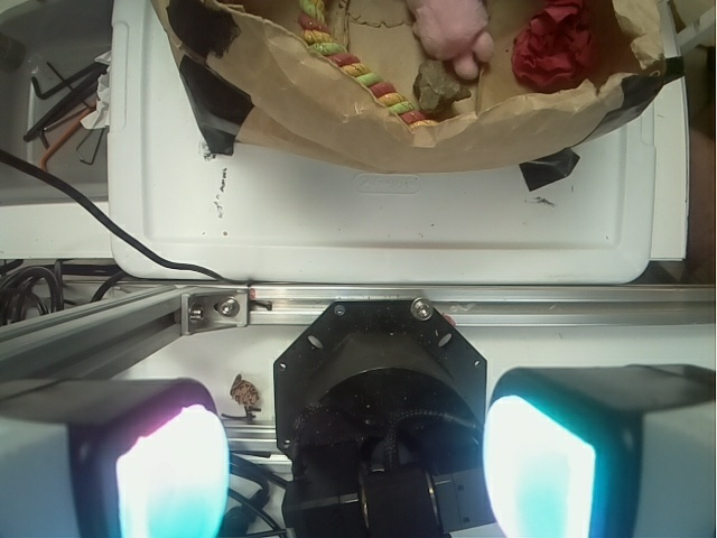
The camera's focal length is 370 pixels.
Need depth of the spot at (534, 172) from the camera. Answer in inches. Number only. 10.9
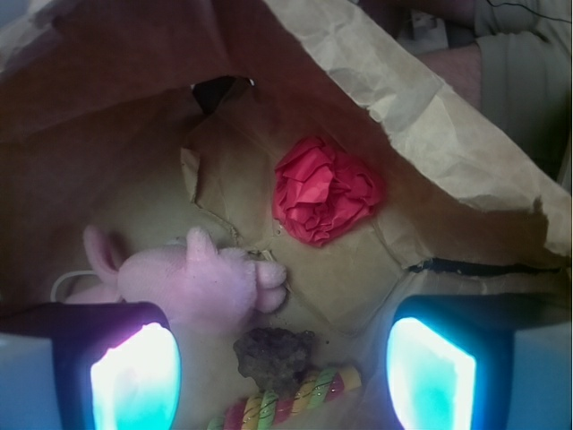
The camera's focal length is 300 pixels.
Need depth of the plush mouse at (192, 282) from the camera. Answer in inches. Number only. 5.1
